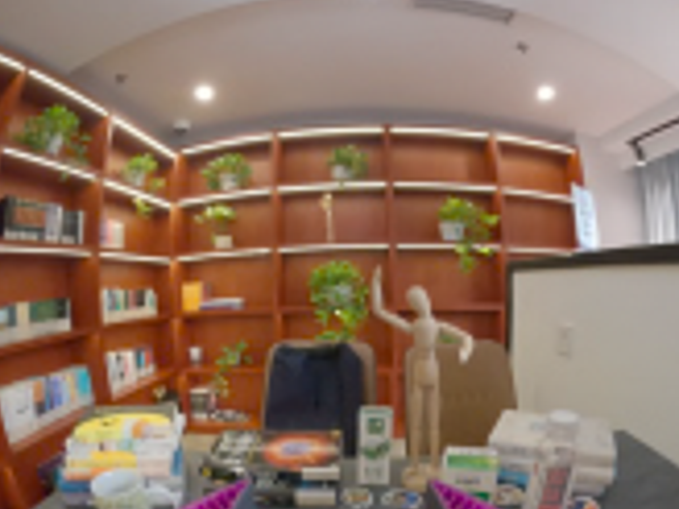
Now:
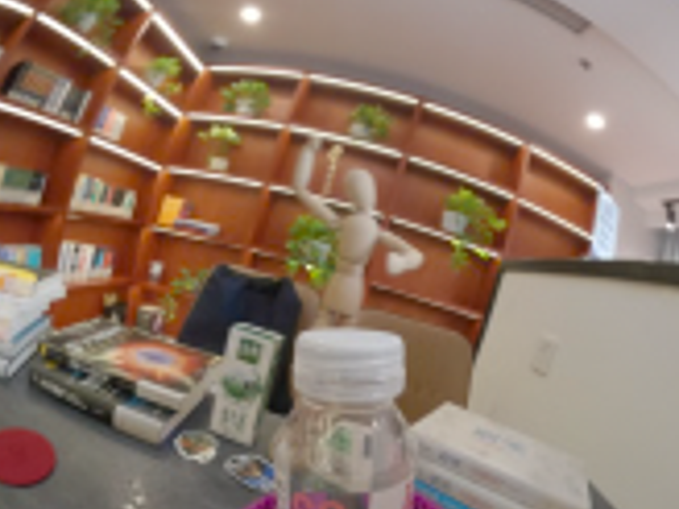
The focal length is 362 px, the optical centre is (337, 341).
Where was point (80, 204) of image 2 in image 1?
[110, 317]
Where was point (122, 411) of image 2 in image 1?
[301, 495]
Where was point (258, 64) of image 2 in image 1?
[227, 136]
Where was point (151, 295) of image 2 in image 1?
[198, 378]
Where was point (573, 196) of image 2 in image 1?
[547, 167]
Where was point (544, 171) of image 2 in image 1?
[515, 153]
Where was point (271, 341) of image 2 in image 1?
[387, 414]
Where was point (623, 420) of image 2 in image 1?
[634, 377]
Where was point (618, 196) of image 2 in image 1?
[586, 150]
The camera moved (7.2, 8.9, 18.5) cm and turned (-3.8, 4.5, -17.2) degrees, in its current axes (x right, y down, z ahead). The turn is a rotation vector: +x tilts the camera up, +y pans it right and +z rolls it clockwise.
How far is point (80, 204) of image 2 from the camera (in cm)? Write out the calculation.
Same point in image 1: (110, 317)
Lens distortion: too large to triangulate
Estimated depth ≈ 155.5 cm
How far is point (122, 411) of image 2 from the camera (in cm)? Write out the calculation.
Same point in image 1: (301, 495)
Lens distortion: too large to triangulate
Estimated depth ≈ 32.5 cm
